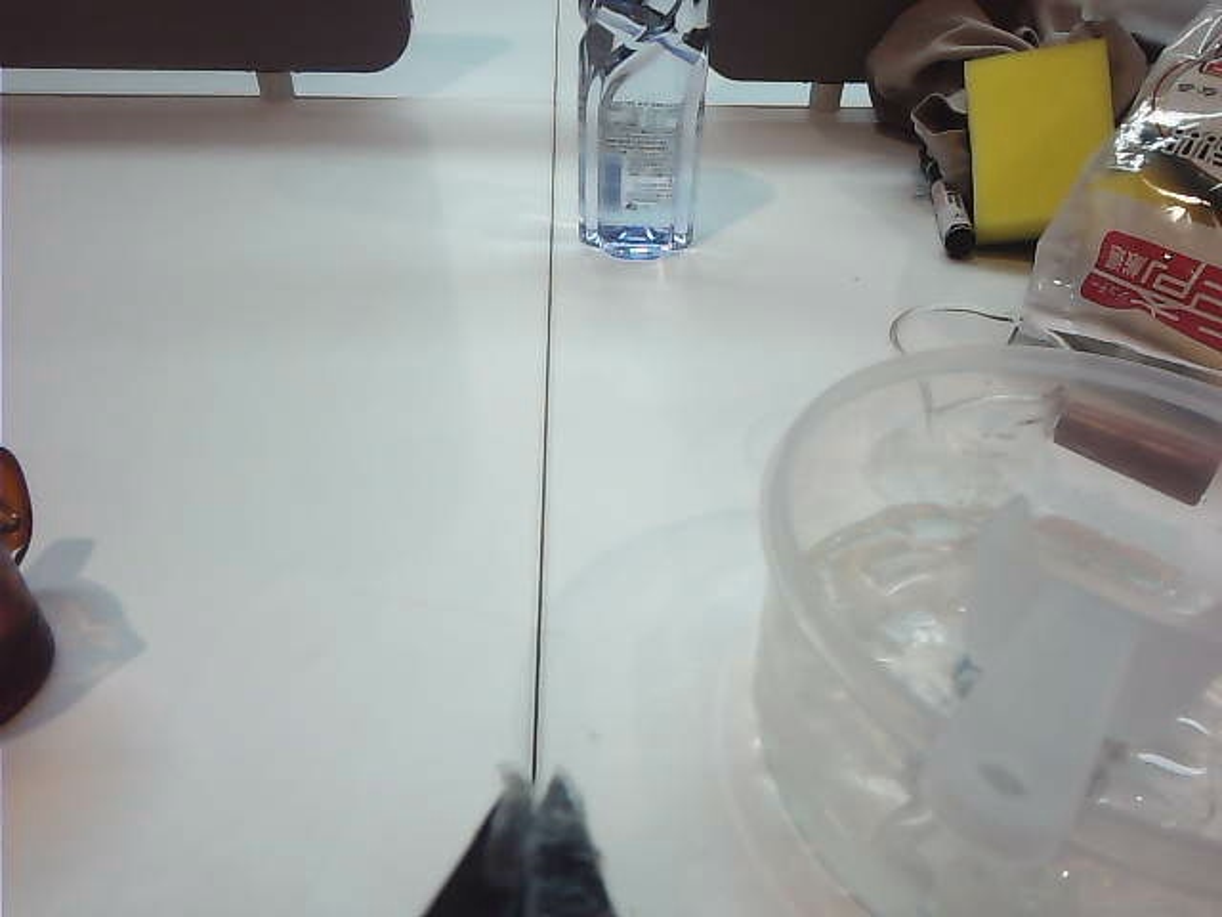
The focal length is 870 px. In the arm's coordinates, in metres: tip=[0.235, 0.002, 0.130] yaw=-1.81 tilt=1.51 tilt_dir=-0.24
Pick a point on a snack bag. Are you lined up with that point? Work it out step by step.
Snack bag: pixel (1127, 281)
Where the gripper would land if it went straight down: below the picture
Offset right in the picture ≈ 0.204 m
Offset up in the picture ≈ 0.271 m
Picture right, in the arm's axes = (cos(yaw), sin(yaw)) = (cos(-1.81), sin(-1.81)) = (-0.237, -0.972)
Picture up, in the arm's axes = (-sin(yaw), cos(yaw)) = (0.972, -0.237)
Move = offset right * picture right + offset up * picture up = 0.204 * (-0.237, -0.972) + 0.271 * (0.972, -0.237) = (0.215, -0.263) m
New position = tip + move = (0.235, 0.002) + (0.215, -0.263) = (0.450, -0.261) m
Length of the move = sqrt(0.215^2 + (-0.263)^2) = 0.340 m
Lined up (within 0.02 m)? 0.340 >= 0.02, so no
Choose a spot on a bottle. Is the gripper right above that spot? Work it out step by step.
Bottle: pixel (642, 52)
Where the gripper would land if it went straight down: below the picture
Offset right in the picture ≈ 0.009 m
Offset up in the picture ≈ 0.367 m
Picture right, in the arm's axes = (cos(yaw), sin(yaw)) = (cos(-1.81), sin(-1.81)) = (-0.237, -0.972)
Picture up, in the arm's axes = (-sin(yaw), cos(yaw)) = (0.972, -0.237)
Move = offset right * picture right + offset up * picture up = 0.009 * (-0.237, -0.972) + 0.367 * (0.972, -0.237) = (0.355, -0.096) m
New position = tip + move = (0.235, 0.002) + (0.355, -0.096) = (0.590, -0.094) m
Length of the move = sqrt(0.355^2 + (-0.096)^2) = 0.368 m
Lined up (within 0.02 m)? 0.368 >= 0.02, so no
